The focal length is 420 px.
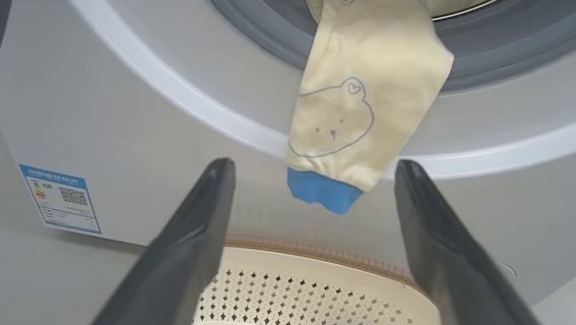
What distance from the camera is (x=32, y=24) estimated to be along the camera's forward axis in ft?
0.894

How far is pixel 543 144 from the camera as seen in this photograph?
1.053ft

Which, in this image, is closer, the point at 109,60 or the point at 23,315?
the point at 109,60

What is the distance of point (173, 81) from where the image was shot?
1.023 feet

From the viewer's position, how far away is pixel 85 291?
0.498 m

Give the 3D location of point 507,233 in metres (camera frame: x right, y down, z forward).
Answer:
(0.215, 0.070, 0.409)

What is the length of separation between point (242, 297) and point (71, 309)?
0.191 meters

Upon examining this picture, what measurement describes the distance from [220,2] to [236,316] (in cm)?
34.8

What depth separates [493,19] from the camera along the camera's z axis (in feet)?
0.986

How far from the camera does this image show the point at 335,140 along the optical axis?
32.1cm

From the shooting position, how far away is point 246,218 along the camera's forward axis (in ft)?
1.360

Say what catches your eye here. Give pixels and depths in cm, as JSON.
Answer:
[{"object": "grey gasket", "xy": [245, 9], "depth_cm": 27.0}, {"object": "blue sticker", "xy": [61, 198], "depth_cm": 43.2}]

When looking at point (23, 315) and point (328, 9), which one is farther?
point (23, 315)

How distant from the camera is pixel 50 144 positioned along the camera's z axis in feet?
1.200

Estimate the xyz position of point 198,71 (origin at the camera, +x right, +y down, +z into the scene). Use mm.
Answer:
(-66, -67, 311)

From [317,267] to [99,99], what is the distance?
9.75 inches

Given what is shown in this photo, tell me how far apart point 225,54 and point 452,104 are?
17.6cm
